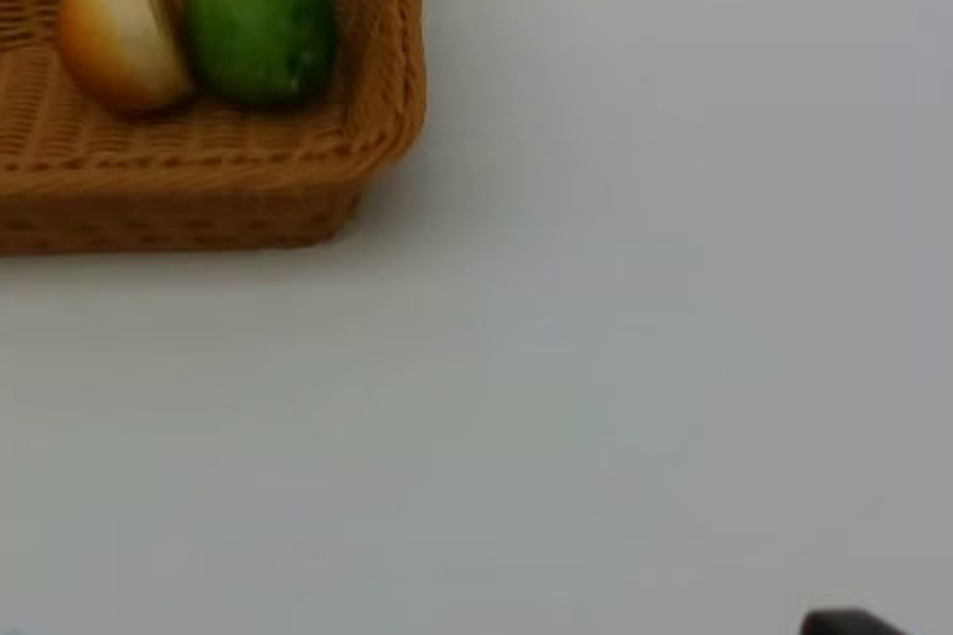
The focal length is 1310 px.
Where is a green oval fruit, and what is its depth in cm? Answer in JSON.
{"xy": [260, 9], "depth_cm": 54.7}
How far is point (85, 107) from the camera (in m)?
0.596
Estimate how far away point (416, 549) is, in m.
0.436
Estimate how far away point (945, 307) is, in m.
0.490
